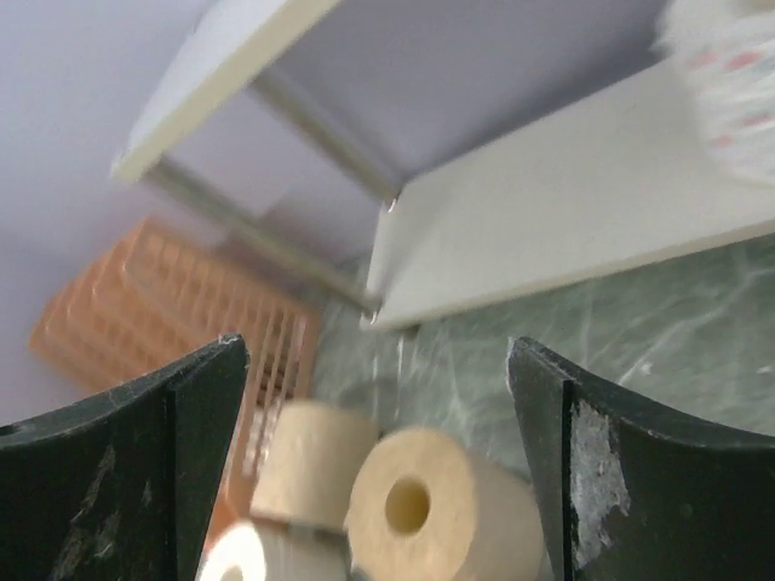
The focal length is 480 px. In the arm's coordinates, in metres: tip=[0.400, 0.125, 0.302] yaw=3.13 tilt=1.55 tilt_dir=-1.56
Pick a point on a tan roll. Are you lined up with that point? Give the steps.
Tan roll: pixel (436, 502)
Spot straight below the gripper: (641, 491)
Offset right in the picture: about -0.119 m
Offset up in the picture: about 0.004 m
Picture right, in the arm's axes = (cos(yaw), sin(yaw)) = (cos(3.13), sin(3.13)) = (-1.000, 0.012)
Picture up, in the arm's axes = (-sin(yaw), cos(yaw)) = (-0.012, -1.000)
Move = offset right * picture right + offset up * picture up = -0.119 * (-1.000, 0.012) + 0.004 * (-0.012, -1.000) = (0.119, -0.005) m
Target = tip + move = (0.400, 0.125) + (0.119, -0.005) = (0.519, 0.120) m
Distance to move = sqrt(0.119^2 + (-0.005)^2) = 0.119 m
Lined up (within 0.02 m)? 0.119 >= 0.02, so no
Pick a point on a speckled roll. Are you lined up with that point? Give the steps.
Speckled roll: pixel (727, 85)
Spot straight below the gripper: (641, 491)
Offset right in the picture: about 0.136 m
Offset up in the picture: about 0.183 m
Picture right, in the arm's axes = (cos(yaw), sin(yaw)) = (cos(3.13), sin(3.13)) = (-1.000, 0.012)
Picture up, in the arm's axes = (-sin(yaw), cos(yaw)) = (-0.012, -1.000)
Move = offset right * picture right + offset up * picture up = 0.136 * (-1.000, 0.012) + 0.183 * (-0.012, -1.000) = (-0.138, -0.181) m
Target = tip + move = (0.400, 0.125) + (-0.138, -0.181) = (0.262, -0.056) m
Distance to move = sqrt((-0.138)^2 + (-0.181)^2) = 0.228 m
Lined up (within 0.02 m)? 0.228 >= 0.02, so no
